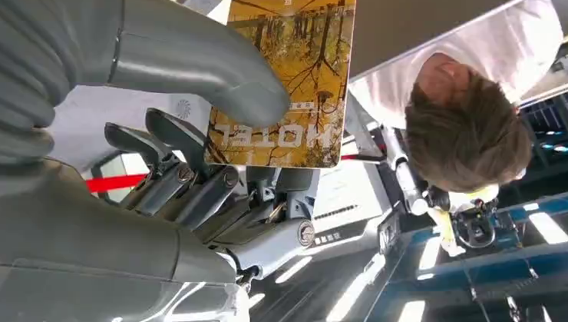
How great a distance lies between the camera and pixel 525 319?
165.4cm

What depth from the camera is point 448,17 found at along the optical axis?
21.0 cm

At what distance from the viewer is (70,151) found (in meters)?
2.856

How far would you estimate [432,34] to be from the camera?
21.4 cm

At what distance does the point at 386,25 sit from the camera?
232mm

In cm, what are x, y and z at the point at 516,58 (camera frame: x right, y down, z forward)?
(46.1, -20.4, 65.1)

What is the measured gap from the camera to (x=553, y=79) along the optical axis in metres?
2.045

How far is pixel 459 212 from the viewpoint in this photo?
1.763 m

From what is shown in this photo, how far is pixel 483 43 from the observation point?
26.54 inches

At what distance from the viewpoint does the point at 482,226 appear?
5.766ft

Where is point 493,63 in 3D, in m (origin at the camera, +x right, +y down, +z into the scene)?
(0.434, -0.202, 0.682)
